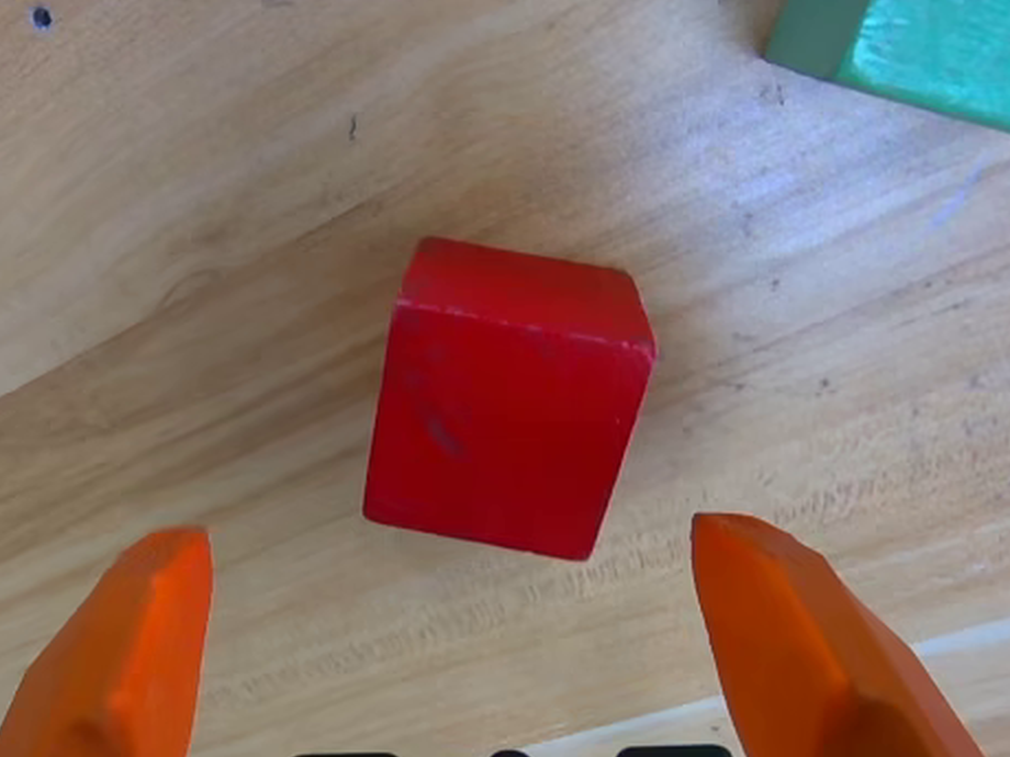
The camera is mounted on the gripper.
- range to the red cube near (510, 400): 13.3 cm
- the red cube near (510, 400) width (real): 3.9 cm
